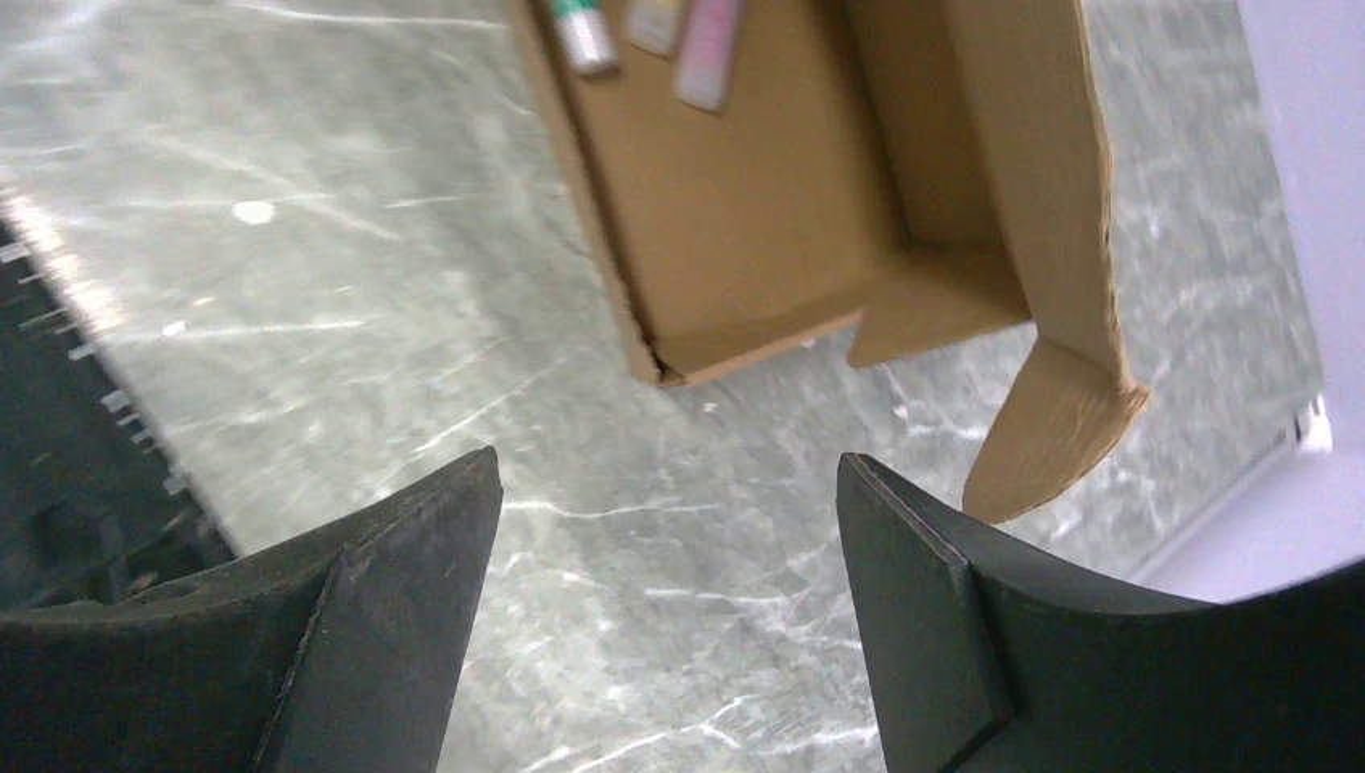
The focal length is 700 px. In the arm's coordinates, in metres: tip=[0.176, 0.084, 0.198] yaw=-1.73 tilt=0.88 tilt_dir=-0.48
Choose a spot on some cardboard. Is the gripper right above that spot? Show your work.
Cardboard: pixel (884, 200)
Where the gripper would land: (537, 403)
Offset right in the picture ≈ 0.194 m
Offset up in the picture ≈ 0.110 m
Picture right, in the arm's axes = (cos(yaw), sin(yaw)) = (cos(-1.73), sin(-1.73)) = (-0.159, -0.987)
Picture up, in the arm's axes = (-sin(yaw), cos(yaw)) = (0.987, -0.159)
Move = offset right × picture right + offset up × picture up = 0.194 × (-0.159, -0.987) + 0.110 × (0.987, -0.159) = (0.078, -0.209) m
Goal = tip + move = (0.176, 0.084) + (0.078, -0.209) = (0.254, -0.125) m
Length of the move = √(0.078² + (-0.209)²) = 0.223 m
Lined up (within 0.02 m)? 0.223 ≥ 0.02, so no
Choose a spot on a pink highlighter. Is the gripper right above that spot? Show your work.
Pink highlighter: pixel (699, 60)
Where the gripper would land: (537, 403)
Offset right in the picture ≈ 0.080 m
Offset up in the picture ≈ 0.169 m
Picture right, in the arm's axes = (cos(yaw), sin(yaw)) = (cos(-1.73), sin(-1.73)) = (-0.159, -0.987)
Picture up, in the arm's axes = (-sin(yaw), cos(yaw)) = (0.987, -0.159)
Move = offset right × picture right + offset up × picture up = 0.080 × (-0.159, -0.987) + 0.169 × (0.987, -0.159) = (0.154, -0.106) m
Goal = tip + move = (0.176, 0.084) + (0.154, -0.106) = (0.330, -0.022) m
Length of the move = √(0.154² + (-0.106)²) = 0.187 m
Lined up (within 0.02 m)? 0.187 ≥ 0.02, so no
